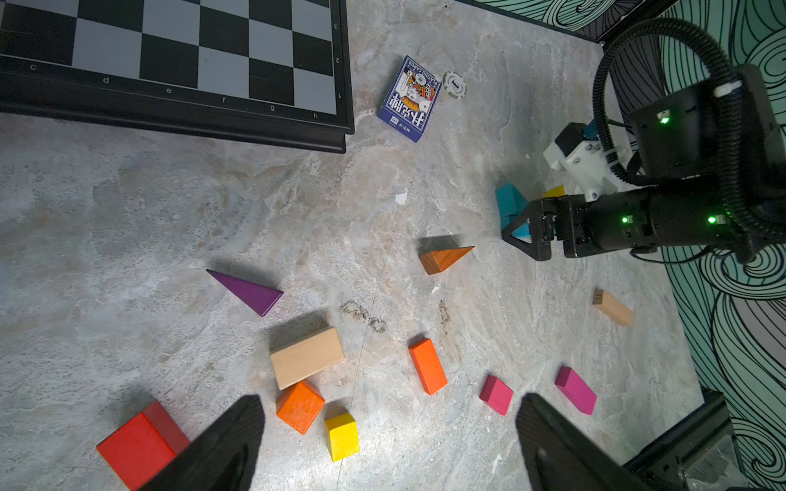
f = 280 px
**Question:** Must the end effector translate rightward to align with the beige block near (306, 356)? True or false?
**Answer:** False.

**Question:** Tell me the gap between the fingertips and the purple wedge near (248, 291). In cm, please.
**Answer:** Approximately 18.0 cm.

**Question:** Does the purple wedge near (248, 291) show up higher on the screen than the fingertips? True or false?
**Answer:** True.

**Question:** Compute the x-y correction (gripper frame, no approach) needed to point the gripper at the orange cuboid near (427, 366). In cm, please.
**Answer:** Move the gripper 4.3 cm to the right and 15.1 cm down.

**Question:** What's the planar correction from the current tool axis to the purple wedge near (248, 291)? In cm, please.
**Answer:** To line the gripper up with the purple wedge near (248, 291) in its own frame, it should move 11.6 cm to the left and 4.5 cm down.

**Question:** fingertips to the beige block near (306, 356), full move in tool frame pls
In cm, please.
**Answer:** Measured from the fingertips in the gripper's own frame, the beige block near (306, 356) lies 7.0 cm to the left, 9.7 cm down and 11.1 cm forward.

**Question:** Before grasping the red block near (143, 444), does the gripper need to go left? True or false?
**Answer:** True.

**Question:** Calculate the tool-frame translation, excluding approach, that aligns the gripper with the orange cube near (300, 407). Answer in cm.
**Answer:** The alignment correction needed for the orange cube near (300, 407) in the tool frame is 7.3 cm to the left and 12.5 cm down.

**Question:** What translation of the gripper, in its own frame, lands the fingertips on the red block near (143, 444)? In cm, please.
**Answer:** The fingertips will meet the red block near (143, 444) after a gripper-frame move of 16.9 cm to the left, 10.9 cm down and 5.0 cm forward.

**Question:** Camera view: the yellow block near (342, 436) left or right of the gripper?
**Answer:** The yellow block near (342, 436)? left.

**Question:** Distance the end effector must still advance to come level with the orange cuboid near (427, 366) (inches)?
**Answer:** I'd say 5.9 in.

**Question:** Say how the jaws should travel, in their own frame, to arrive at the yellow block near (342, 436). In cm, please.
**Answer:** The fingertips will meet the yellow block near (342, 436) after a gripper-frame move of 4.0 cm to the left, 15.8 cm down and 8.5 cm forward.

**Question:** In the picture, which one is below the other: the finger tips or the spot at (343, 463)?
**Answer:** In the picture, the spot at (343, 463) is below the finger tips.

